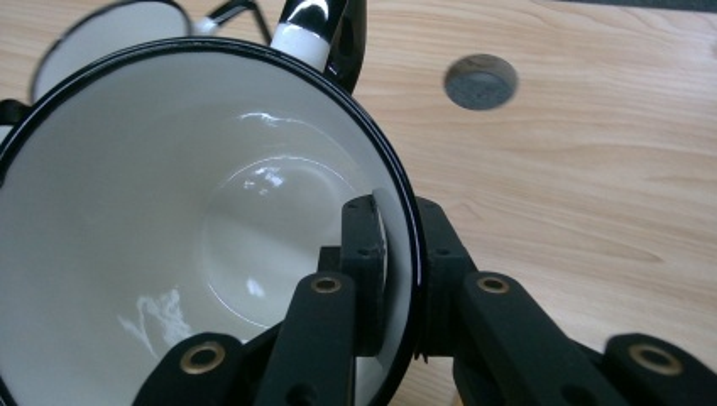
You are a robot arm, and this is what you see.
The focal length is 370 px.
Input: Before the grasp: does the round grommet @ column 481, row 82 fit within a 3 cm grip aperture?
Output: no
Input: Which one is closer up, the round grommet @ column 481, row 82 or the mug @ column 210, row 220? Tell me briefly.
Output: Should be the mug.
